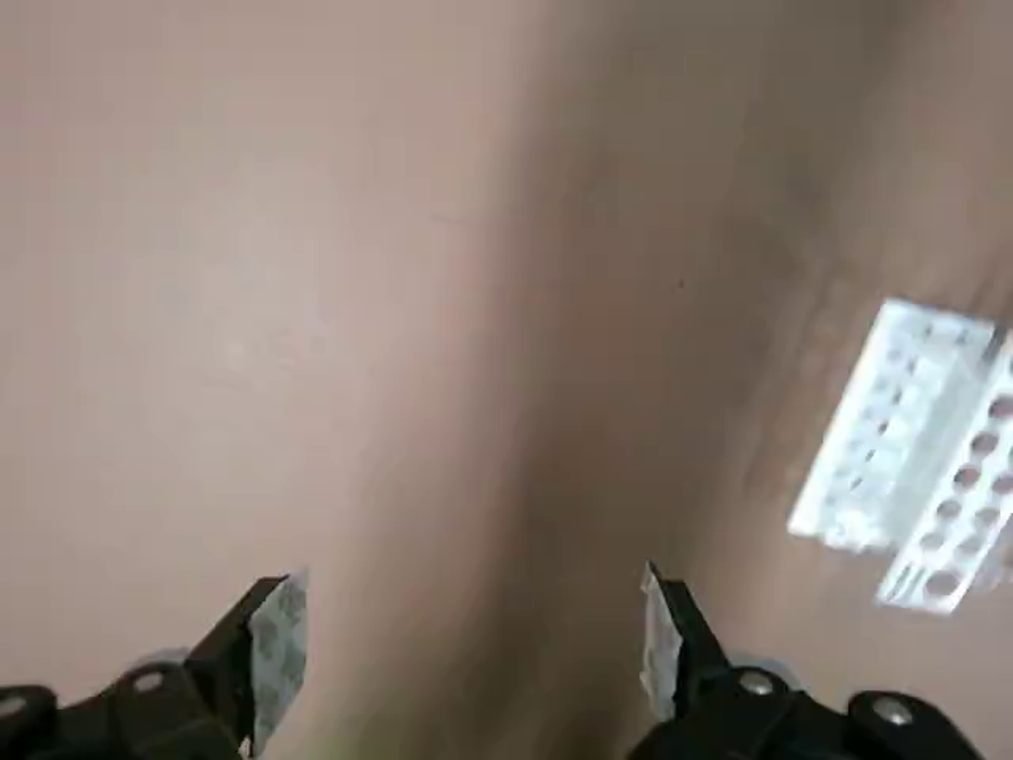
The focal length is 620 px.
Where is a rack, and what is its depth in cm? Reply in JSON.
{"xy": [918, 458], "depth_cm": 48.8}
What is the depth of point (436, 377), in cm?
47.9
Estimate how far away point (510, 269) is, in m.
0.455
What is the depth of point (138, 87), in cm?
39.2
